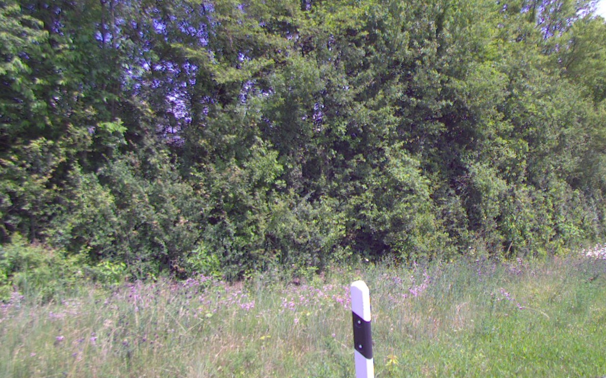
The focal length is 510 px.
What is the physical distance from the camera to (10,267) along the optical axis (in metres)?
9.74

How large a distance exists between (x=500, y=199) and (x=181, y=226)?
37.8ft

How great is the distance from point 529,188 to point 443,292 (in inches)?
502

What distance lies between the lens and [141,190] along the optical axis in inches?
425

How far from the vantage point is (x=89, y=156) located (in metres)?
11.4

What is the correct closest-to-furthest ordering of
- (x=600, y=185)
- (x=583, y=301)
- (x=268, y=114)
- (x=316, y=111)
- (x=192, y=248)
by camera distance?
(x=583, y=301) → (x=192, y=248) → (x=268, y=114) → (x=316, y=111) → (x=600, y=185)

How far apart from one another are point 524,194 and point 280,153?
930 centimetres

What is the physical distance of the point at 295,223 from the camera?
11.9 metres

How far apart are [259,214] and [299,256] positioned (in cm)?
149

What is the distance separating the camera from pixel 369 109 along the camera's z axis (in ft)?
45.6

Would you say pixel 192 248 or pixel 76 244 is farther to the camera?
pixel 192 248

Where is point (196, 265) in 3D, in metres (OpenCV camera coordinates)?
(-2.11, 1.47, 10.24)

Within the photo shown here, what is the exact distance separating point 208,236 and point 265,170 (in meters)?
1.91

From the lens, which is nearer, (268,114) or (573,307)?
(573,307)

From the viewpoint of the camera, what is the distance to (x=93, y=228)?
33.9ft

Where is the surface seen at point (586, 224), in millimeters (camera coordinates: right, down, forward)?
(12491, 1512, 21343)

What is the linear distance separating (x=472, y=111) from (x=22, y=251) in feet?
41.5

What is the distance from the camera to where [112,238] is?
34.0 feet

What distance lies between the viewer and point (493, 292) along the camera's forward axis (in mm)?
7638

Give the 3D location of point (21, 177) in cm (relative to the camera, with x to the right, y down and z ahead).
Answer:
(-538, -20, 1025)

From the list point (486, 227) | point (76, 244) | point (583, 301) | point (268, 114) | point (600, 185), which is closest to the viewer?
point (583, 301)

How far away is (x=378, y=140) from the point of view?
535 inches

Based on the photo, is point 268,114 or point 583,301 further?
point 268,114
